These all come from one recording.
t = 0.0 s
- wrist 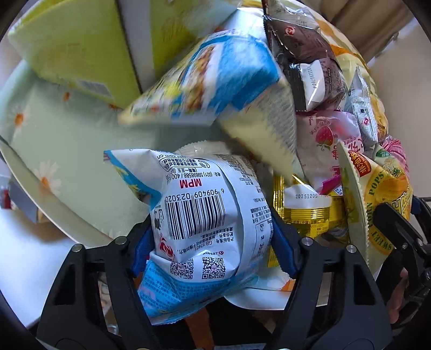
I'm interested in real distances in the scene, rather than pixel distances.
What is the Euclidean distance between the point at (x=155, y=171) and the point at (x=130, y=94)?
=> 7 centimeters
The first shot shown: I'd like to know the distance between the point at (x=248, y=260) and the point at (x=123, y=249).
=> 7 centimeters
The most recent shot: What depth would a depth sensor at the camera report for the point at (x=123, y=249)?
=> 7 centimeters
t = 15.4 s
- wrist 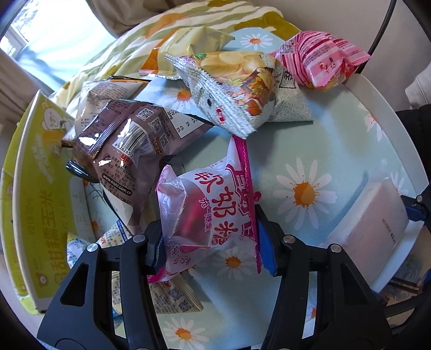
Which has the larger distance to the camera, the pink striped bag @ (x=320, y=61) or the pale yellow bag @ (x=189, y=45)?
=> The pale yellow bag
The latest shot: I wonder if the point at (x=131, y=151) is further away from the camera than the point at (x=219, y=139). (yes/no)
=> No
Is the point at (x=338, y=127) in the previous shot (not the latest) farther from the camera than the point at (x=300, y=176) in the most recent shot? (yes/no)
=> No
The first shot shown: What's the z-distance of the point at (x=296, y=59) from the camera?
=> 13 centimeters
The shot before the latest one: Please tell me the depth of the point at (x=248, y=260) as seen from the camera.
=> 8 centimeters
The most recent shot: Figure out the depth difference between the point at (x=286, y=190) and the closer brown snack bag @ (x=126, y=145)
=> 4 centimeters
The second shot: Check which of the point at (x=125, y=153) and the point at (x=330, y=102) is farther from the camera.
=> The point at (x=330, y=102)
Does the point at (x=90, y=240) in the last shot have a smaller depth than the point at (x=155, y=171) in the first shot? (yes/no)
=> No
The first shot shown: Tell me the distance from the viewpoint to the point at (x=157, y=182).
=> 8 centimeters
